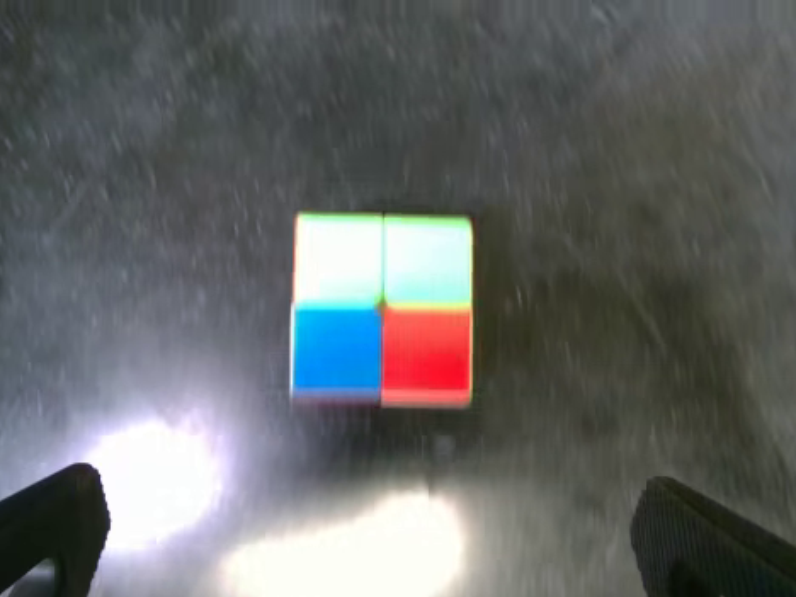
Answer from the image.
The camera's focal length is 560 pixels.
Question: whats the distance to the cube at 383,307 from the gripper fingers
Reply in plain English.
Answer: Something like 7 cm.

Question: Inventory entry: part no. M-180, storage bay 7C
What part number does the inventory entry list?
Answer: M-180

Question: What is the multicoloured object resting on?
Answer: A dark, mottled surface

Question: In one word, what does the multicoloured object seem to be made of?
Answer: Plastic

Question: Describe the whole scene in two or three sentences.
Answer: A small puzzle cube with pale, blue and red squares on its visible face sits on a dark, mottled surface. Bright glare reflects off the surface near the bottom of the view. Two black gripper fingers poke in at the lower left and lower right corners.

